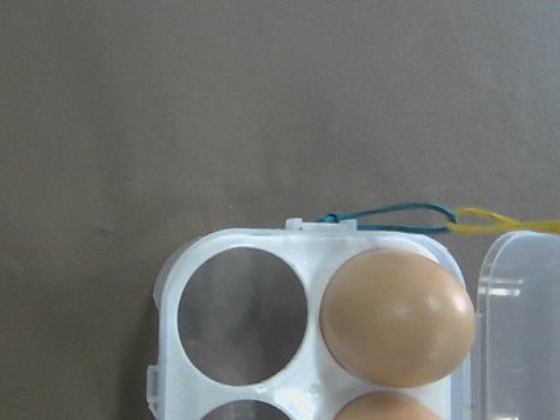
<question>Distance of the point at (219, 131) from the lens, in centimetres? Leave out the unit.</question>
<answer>22.1</answer>
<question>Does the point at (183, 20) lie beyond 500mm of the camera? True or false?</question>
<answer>false</answer>
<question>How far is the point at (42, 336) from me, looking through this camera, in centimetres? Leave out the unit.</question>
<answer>19.8</answer>
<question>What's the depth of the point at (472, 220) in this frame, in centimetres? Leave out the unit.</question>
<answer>25.4</answer>
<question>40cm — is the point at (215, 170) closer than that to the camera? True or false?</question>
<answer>true</answer>
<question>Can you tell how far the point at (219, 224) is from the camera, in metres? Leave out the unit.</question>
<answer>0.219</answer>
